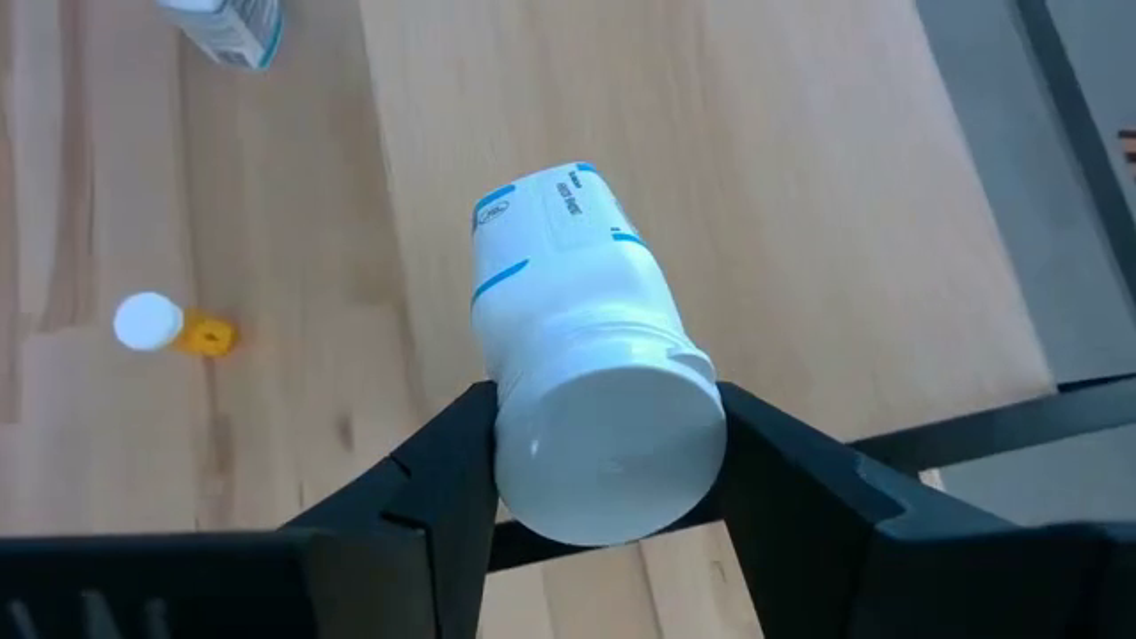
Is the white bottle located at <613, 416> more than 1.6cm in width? yes
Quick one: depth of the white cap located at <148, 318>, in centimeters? around 26.2cm
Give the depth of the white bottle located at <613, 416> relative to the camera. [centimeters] around 8.9cm
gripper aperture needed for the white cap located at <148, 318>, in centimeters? around 2.8cm
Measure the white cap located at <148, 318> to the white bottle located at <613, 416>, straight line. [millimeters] around 263mm
